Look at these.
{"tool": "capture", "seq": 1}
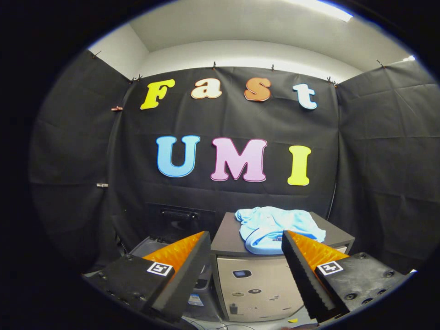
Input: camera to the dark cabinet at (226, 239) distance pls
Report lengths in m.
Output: 0.347 m
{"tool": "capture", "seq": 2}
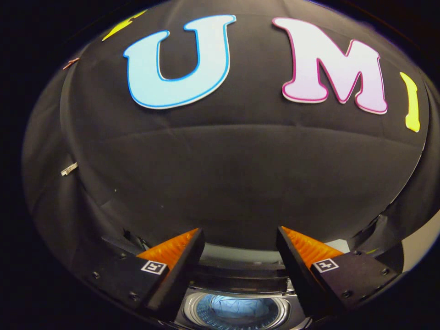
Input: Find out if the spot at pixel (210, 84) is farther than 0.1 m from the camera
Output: yes
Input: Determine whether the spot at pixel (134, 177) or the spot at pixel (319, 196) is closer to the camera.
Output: the spot at pixel (319, 196)
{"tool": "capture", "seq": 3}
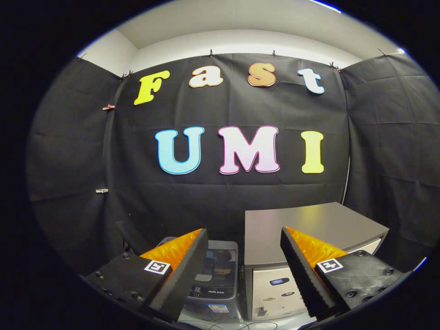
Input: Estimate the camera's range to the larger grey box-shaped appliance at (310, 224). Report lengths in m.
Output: 0.325 m
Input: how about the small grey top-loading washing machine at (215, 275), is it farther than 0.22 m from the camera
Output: yes
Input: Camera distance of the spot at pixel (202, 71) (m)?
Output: 0.859 m
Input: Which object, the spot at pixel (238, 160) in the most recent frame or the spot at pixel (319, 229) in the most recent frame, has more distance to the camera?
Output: the spot at pixel (238, 160) in the most recent frame
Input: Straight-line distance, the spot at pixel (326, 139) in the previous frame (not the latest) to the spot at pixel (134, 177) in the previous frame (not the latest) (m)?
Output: 0.626 m
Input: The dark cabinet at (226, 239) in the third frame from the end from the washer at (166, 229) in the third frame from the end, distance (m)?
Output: 0.413 m
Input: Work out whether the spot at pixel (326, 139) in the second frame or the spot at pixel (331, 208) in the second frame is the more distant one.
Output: the spot at pixel (331, 208) in the second frame
